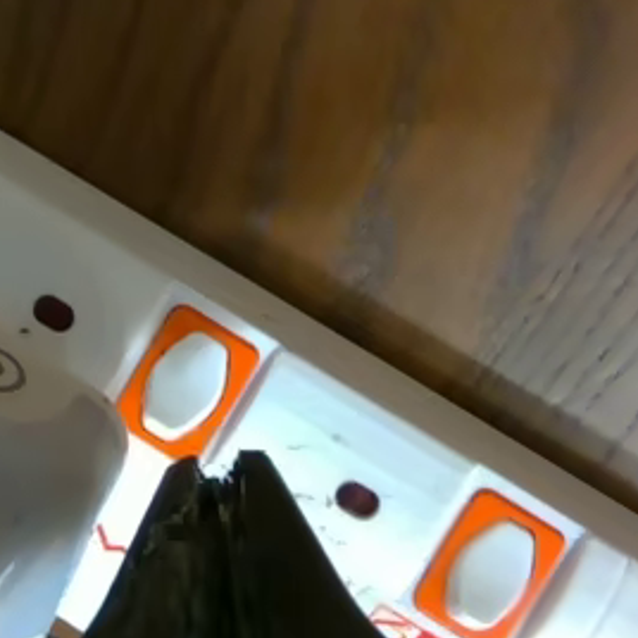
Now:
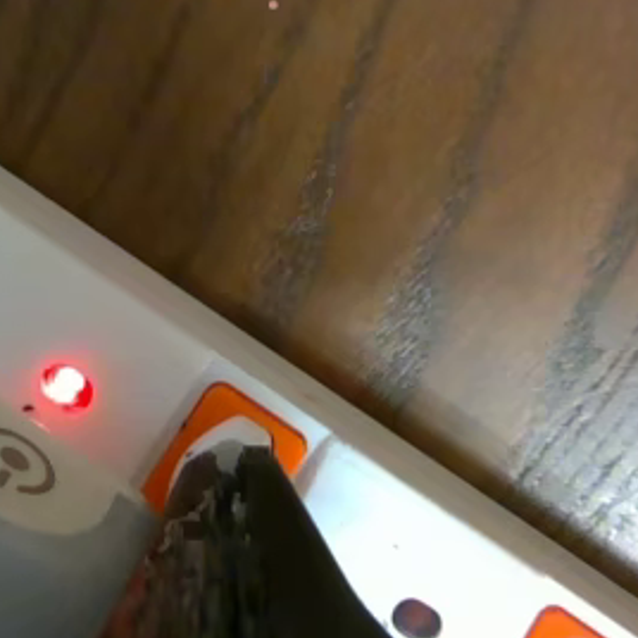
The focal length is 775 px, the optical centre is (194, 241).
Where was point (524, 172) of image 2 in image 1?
[459, 105]
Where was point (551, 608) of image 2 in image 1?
[483, 490]
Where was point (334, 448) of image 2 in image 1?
[281, 358]
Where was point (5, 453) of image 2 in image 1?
out of view
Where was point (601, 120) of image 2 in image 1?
[527, 50]
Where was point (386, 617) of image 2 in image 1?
[330, 497]
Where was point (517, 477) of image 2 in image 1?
[475, 381]
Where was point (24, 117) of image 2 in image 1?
[22, 92]
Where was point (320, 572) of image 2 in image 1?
on the gripper
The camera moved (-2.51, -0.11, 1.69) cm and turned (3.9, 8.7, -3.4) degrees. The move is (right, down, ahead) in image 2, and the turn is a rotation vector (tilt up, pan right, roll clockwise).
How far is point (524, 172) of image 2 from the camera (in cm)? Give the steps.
Same point in image 1: (459, 105)
Lens distortion: small
Corrected for the turn = (459, 105) rotated by (-3.9, -8.7, 3.4) degrees = (337, 175)
Disparity in x = 337 - 524 = -187 px
Pixels from centre = 337 - 194 = 143 px
Depth = (focal length * move right - pixels from centre * move ahead) / disparity = (775 * (-2.51) - 143 * 1.69) / (-187) = (-1945.25 - 241.67) / (-187) = -2186.92 / (-187) = 11.7 cm
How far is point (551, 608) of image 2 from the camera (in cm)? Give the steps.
Same point in image 1: (483, 490)
Lens distortion: small
Corrected for the turn = (483, 490) rotated by (-3.9, -8.7, 3.4) degrees = (344, 551)
Disparity in x = 344 - 551 = -207 px
Pixels from centre = 344 - 194 = 150 px
Depth = (focal length * move right - pixels from centre * move ahead) / disparity = (775 * (-2.51) - 150 * 1.69) / (-207) = (-1945.25 - 253.5) / (-207) = -2198.75 / (-207) = 10.6 cm
